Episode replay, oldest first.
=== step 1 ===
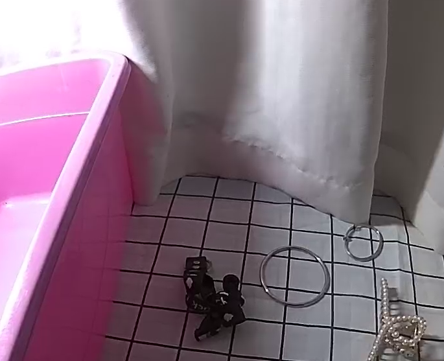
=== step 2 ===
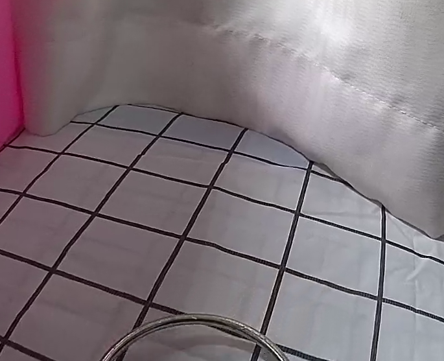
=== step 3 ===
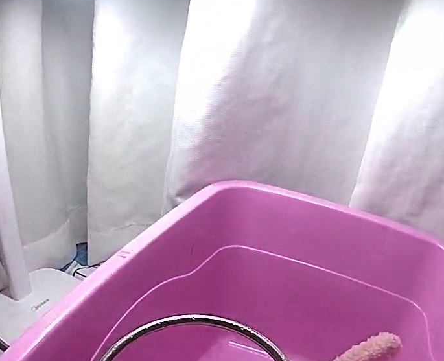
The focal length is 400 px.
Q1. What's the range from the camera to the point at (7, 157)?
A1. Approximately 40.8 centimetres

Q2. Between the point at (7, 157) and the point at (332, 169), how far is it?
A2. Approximately 35.6 centimetres

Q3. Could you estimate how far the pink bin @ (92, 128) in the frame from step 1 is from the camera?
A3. Approximately 27.3 centimetres

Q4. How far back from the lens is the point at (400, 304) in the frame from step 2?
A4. Approximately 16.3 centimetres

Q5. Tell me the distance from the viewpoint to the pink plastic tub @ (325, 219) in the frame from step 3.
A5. Approximately 36.3 centimetres

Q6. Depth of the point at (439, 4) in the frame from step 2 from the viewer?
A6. Approximately 13.1 centimetres

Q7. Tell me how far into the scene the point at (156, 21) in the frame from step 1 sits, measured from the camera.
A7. Approximately 34.3 centimetres

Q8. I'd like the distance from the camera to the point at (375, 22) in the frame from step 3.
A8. Approximately 34.4 centimetres

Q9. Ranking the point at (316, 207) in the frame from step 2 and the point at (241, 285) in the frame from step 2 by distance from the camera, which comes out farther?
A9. The point at (316, 207) in the frame from step 2

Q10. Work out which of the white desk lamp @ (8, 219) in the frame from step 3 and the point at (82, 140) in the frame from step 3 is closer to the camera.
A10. The white desk lamp @ (8, 219) in the frame from step 3

